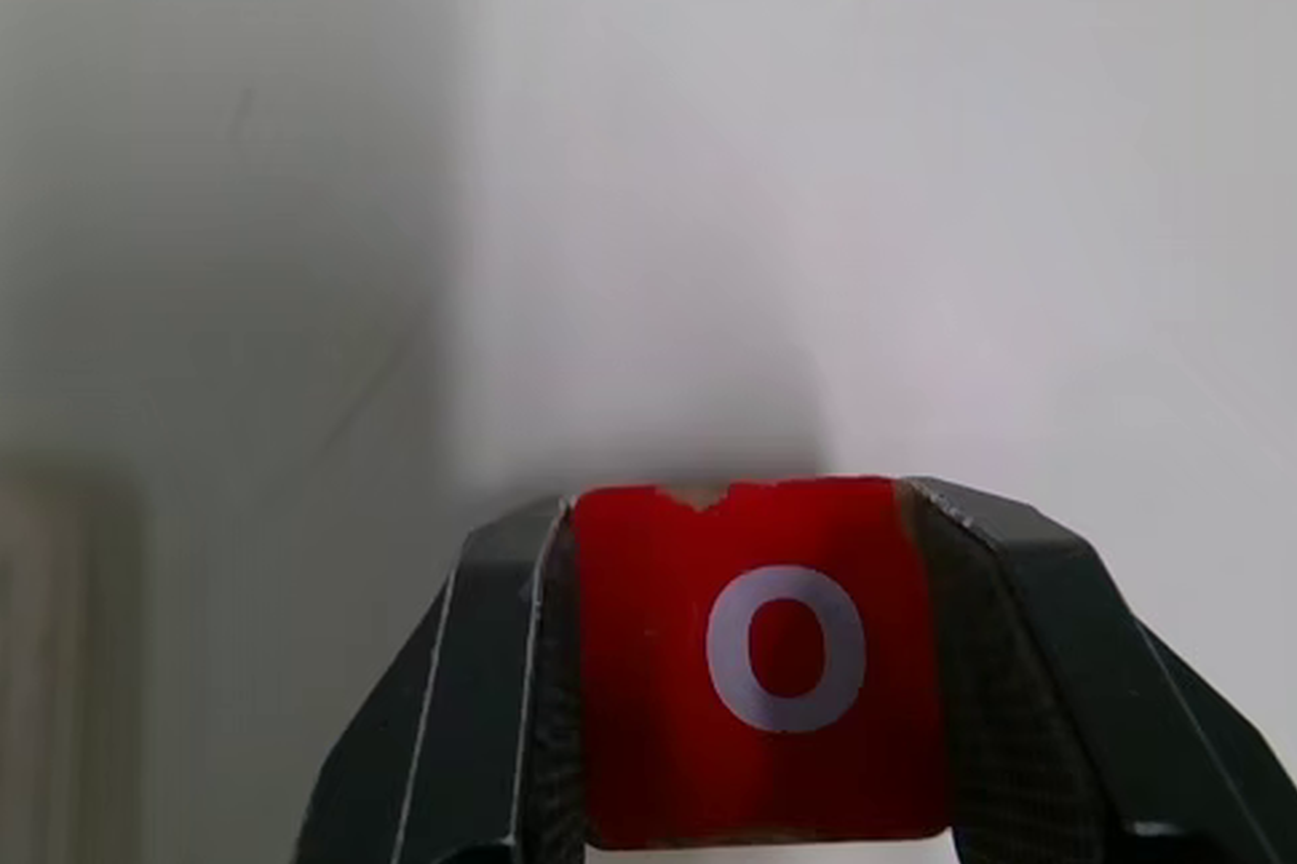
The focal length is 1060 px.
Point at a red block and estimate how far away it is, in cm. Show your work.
Position in the image: (755, 613)
Edges: (751, 484), (769, 839)
Size in the image = sqrt((769 - 751)**2 + (839 - 484)**2) = 355 px
Physical size ~ 3.0 cm
Distance = focal length * physical size / size in the image = 1060 * 3.0 / 355 = 9.0 cm
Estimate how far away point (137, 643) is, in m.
0.107
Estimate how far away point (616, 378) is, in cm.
12.2
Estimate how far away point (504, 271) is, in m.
0.123
